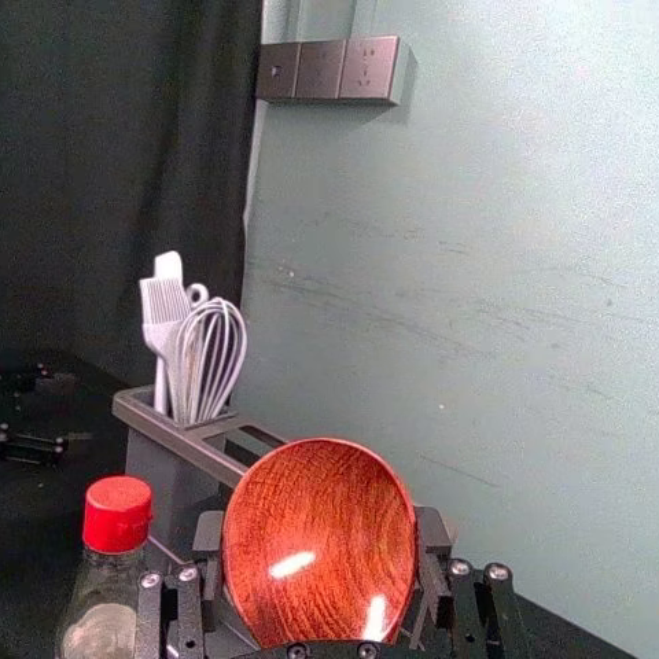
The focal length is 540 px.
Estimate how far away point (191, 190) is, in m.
0.955
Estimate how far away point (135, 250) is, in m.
0.949
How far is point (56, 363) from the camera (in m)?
0.869
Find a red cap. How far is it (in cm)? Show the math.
Position in the image: (116, 500)
Opposite edges: (116, 477), (116, 552)
Apparent span = 552 − 477 = 75 px
Physical span ≈ 3.4 cm
Distance from the camera = focal length × physical span / apparent span = 540 × 3.4 / 75 = 24.5 cm
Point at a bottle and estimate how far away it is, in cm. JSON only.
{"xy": [98, 623], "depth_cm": 24.7}
